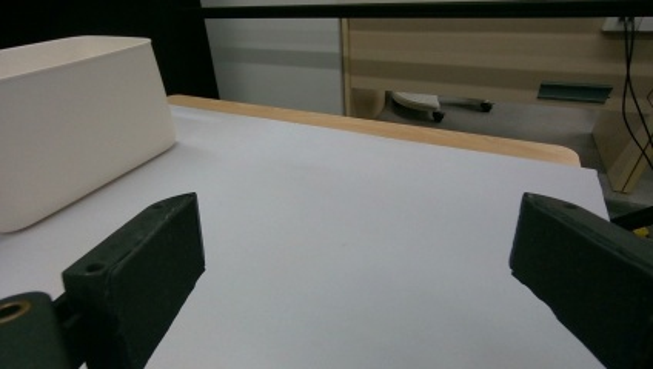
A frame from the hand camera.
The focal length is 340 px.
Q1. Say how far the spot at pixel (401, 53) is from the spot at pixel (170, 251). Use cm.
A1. Around 147.0 centimetres.

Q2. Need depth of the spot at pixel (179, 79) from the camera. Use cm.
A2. Around 133.6 centimetres.

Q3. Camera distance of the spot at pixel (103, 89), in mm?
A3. Around 378 millimetres.

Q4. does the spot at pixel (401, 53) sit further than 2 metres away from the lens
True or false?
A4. False.

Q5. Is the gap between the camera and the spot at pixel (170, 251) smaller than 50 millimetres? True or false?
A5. False.

